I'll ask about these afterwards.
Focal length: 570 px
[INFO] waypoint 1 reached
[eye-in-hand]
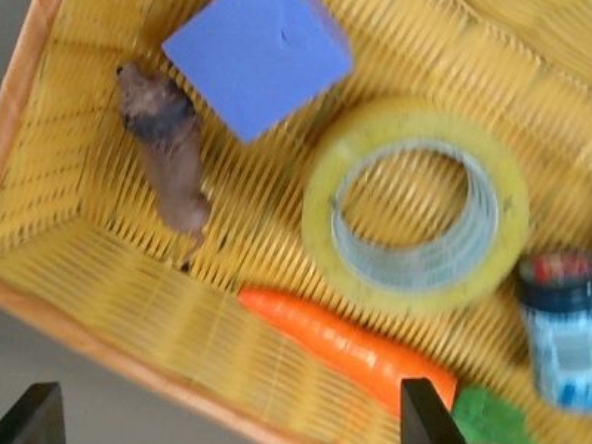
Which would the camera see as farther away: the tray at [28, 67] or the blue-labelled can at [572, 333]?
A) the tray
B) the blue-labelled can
B)
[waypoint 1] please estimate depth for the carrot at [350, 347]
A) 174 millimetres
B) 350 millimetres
B)
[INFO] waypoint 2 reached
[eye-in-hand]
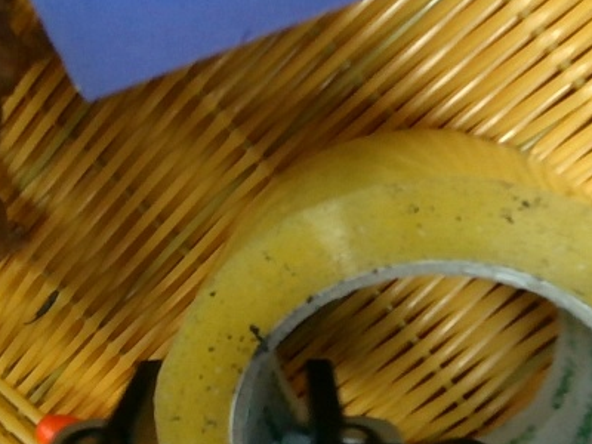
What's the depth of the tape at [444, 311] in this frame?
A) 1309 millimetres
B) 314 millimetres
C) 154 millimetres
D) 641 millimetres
C)
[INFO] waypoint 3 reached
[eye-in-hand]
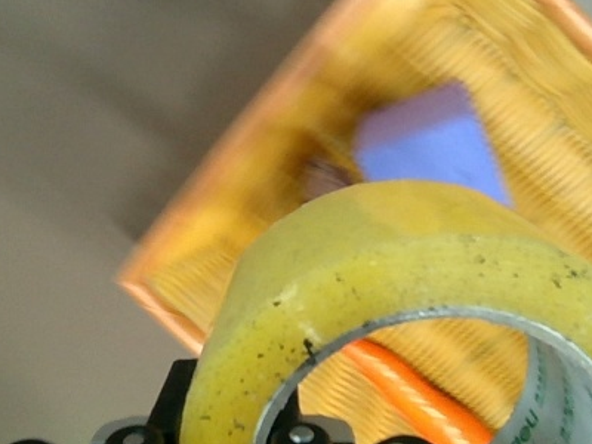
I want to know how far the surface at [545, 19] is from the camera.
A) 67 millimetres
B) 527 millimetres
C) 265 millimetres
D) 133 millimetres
C)
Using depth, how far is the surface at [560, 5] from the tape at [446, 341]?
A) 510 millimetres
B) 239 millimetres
B)
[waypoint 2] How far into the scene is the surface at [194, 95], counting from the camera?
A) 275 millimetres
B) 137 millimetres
B)
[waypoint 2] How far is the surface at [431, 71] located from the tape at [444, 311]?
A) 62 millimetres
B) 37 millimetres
A)
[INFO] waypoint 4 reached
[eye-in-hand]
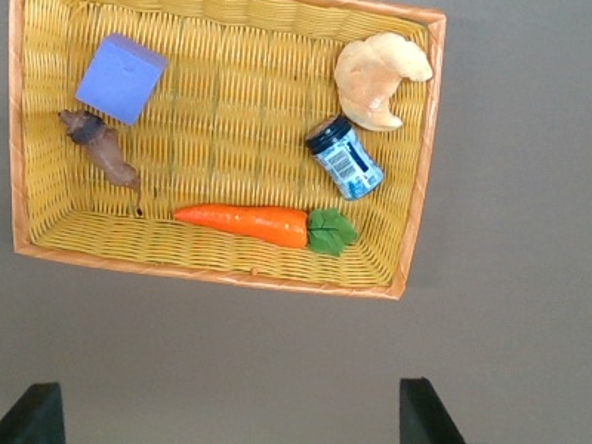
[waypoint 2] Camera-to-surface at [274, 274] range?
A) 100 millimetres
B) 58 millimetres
A)
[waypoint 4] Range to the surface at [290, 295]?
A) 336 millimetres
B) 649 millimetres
B)
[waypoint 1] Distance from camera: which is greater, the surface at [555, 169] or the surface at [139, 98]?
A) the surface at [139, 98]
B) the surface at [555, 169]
B)
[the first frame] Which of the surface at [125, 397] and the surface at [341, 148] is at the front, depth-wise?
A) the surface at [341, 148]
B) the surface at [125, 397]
A)
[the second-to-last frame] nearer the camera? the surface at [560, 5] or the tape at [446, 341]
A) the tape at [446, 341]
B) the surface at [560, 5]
B)
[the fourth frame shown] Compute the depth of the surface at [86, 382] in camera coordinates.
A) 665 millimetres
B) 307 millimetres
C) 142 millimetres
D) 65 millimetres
A)
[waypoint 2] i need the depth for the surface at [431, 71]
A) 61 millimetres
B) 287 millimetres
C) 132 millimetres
C)
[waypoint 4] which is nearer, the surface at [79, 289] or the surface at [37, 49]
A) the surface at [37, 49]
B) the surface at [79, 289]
A)
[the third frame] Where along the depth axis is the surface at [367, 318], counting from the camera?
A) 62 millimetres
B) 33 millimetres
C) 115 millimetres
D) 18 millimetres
C)
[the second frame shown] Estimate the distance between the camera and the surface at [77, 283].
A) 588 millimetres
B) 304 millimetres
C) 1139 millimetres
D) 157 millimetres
D)
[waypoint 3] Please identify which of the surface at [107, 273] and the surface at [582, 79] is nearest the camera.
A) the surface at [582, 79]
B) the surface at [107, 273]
A)
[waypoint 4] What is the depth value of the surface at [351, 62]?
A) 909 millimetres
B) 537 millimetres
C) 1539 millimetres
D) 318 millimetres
B)
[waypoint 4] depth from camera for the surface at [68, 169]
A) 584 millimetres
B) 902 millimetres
A)
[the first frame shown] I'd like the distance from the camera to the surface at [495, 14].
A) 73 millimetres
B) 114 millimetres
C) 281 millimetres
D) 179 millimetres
C)
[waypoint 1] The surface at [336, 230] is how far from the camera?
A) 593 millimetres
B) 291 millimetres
B)
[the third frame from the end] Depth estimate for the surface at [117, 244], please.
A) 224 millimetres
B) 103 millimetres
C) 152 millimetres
C)
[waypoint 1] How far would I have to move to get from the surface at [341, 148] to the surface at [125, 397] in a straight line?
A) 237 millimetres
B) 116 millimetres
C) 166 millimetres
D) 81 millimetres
A)
